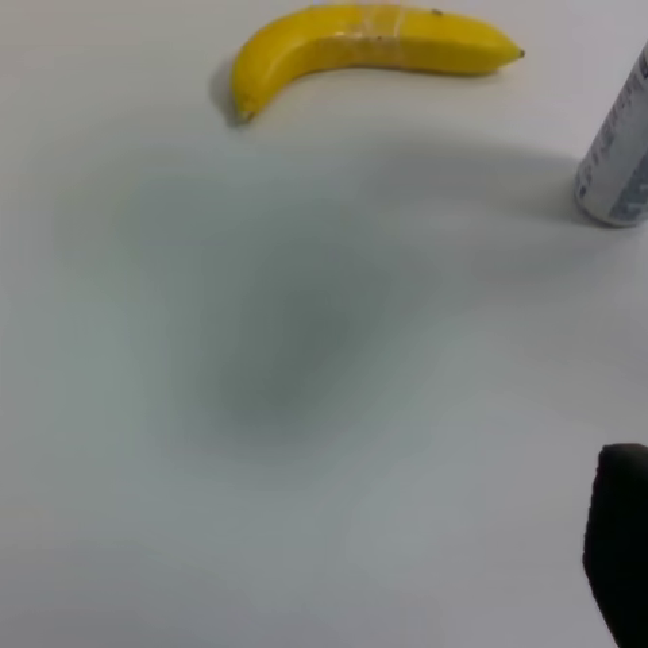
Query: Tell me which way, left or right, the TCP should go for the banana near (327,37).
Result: right
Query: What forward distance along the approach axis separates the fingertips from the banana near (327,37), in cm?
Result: 41.1 cm
